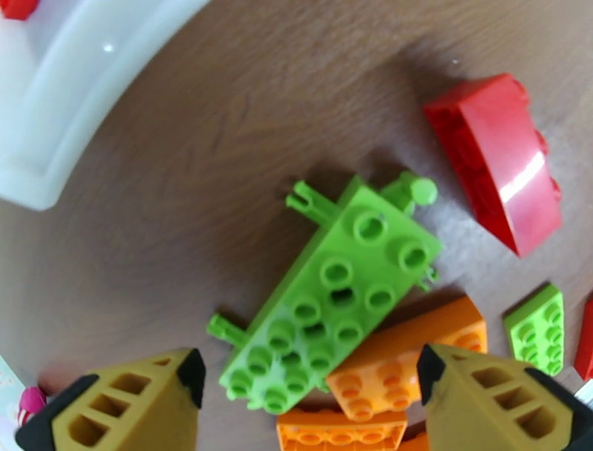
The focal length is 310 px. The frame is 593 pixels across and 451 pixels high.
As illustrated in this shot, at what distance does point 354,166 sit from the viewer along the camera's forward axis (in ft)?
0.321

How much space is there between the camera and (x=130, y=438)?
0.141 feet

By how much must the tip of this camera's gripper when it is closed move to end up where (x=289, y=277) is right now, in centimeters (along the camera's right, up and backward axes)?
(-0.7, 2.8, -0.9)

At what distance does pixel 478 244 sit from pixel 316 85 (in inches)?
3.18

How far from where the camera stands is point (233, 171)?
0.101m

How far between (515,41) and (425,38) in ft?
0.128

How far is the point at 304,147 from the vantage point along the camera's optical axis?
9.7 cm

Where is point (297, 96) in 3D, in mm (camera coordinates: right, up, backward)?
(-2, 37, -92)

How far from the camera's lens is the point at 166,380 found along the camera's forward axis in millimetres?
64

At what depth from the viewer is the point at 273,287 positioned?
0.113 meters

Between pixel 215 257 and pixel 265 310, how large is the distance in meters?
0.027

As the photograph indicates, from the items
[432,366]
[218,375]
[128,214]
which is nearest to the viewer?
[432,366]

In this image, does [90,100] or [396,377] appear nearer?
[90,100]

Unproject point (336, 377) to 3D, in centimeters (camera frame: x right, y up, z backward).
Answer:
(1.2, -5.9, -10.2)

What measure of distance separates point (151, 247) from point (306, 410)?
10.9 centimetres

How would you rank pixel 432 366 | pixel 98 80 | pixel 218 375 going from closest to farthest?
pixel 98 80 → pixel 432 366 → pixel 218 375

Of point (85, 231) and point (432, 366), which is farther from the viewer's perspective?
point (85, 231)

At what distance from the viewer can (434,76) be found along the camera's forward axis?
3.41 inches

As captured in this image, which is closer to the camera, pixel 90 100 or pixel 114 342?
pixel 90 100

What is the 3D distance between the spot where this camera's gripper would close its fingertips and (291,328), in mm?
15

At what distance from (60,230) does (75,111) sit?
8.3 cm

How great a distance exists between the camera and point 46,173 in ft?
0.234

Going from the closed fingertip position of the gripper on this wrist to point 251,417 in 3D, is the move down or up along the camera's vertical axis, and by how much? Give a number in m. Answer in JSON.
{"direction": "down", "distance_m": 0.062}

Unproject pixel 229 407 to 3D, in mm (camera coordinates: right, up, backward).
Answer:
(-40, -104, -140)

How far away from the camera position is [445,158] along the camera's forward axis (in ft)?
0.311

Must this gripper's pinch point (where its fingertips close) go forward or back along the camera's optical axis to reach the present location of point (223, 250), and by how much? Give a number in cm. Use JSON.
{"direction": "forward", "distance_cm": 2.0}

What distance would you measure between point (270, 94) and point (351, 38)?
1.24 inches
